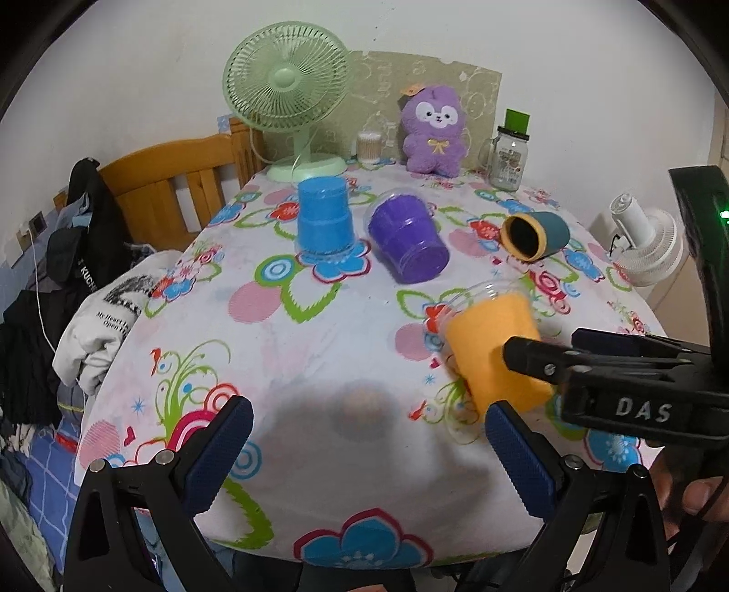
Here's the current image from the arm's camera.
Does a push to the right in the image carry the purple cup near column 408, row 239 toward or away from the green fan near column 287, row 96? away from
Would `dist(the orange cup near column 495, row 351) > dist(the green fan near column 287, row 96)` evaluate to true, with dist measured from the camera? no
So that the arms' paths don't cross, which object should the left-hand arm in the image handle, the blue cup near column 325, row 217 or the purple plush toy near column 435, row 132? the blue cup
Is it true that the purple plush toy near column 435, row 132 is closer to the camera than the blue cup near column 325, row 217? no
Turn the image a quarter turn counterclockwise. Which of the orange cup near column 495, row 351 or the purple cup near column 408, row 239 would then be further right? the orange cup
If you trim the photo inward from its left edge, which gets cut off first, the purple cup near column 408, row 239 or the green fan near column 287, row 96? the green fan
